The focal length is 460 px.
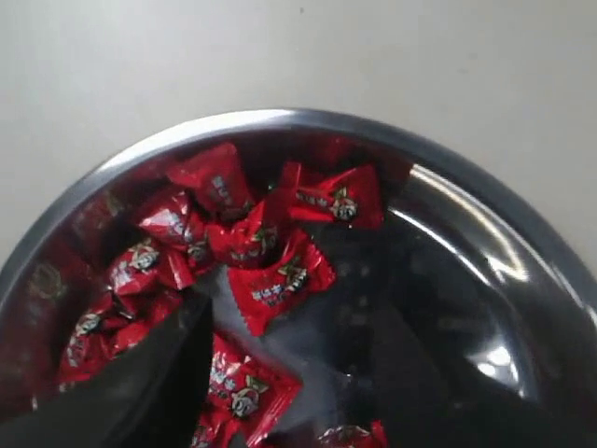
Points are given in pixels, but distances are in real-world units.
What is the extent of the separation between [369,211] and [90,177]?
0.104 meters

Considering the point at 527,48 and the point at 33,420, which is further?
the point at 527,48

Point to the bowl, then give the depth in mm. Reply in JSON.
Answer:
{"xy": [280, 117], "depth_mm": 161}

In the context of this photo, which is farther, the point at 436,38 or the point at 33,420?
the point at 436,38

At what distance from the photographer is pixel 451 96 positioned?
0.629ft

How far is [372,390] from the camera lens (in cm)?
17.7

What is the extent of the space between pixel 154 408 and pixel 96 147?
16.6 centimetres

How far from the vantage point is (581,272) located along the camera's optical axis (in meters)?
0.139

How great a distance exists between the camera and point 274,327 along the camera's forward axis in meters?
0.188

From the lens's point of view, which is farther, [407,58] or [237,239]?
[407,58]

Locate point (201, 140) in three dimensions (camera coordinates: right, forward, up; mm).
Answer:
(-34, 164, 23)

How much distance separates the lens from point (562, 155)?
7.19 inches

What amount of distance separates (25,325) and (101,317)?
30 mm

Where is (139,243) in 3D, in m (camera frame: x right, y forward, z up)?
(-0.064, 0.186, -0.015)

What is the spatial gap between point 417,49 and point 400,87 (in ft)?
0.057

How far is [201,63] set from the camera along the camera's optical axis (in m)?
0.209

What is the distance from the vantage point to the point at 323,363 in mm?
182

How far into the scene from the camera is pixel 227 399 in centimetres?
17.1
